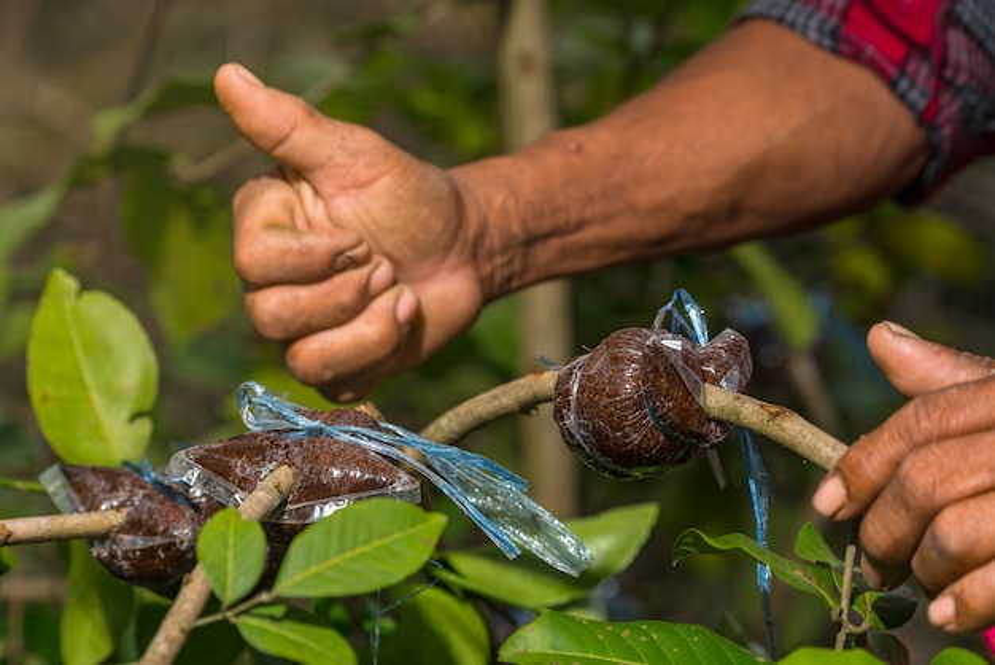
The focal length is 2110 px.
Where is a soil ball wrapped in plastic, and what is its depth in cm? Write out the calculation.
Position in the image: (646, 400)
Edge pixels: (561, 435), (749, 357)
Size in pixels = sqrt((749 - 561)**2 + (435 - 357)**2) = 204 px
Real size ~ 7.4 cm
Distance from the camera = focal length * real size / size in pixels = 2110 * 7.4 / 204 = 76.5 cm
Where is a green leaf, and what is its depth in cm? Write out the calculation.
Position in the image: (542, 578)
Edge pixels: (449, 583), (650, 532)
Size in pixels = sqrt((650 - 449)**2 + (583 - 532)**2) = 207 px
Real size ~ 9.2 cm
Distance from the camera = focal length * real size / size in pixels = 2110 * 9.2 / 207 = 93.8 cm
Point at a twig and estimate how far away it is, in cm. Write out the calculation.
Position in the image: (714, 406)
Edge pixels: (428, 425), (844, 444)
Size in pixels = sqrt((844 - 428)**2 + (444 - 425)**2) = 416 px
Real size ~ 14.9 cm
Distance from the camera = focal length * real size / size in pixels = 2110 * 14.9 / 416 = 75.6 cm
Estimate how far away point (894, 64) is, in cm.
126.7
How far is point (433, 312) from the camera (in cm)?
109.3
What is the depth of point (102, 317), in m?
0.950
